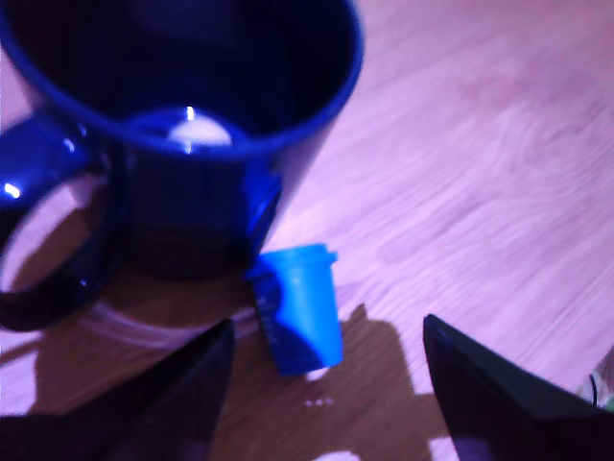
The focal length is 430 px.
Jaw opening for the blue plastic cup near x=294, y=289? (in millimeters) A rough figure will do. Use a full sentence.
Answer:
For the blue plastic cup near x=294, y=289, the width is 27 mm.
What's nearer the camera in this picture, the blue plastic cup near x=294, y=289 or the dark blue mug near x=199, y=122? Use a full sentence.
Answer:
Between the blue plastic cup near x=294, y=289 and the dark blue mug near x=199, y=122, the one that comes first in depth is the blue plastic cup.
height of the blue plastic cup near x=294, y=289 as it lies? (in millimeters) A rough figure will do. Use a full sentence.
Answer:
As it sits, the blue plastic cup near x=294, y=289 is 34 mm tall.
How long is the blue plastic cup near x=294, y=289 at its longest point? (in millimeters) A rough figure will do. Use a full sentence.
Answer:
Judging from the image, the blue plastic cup near x=294, y=289 is about 42 mm long.
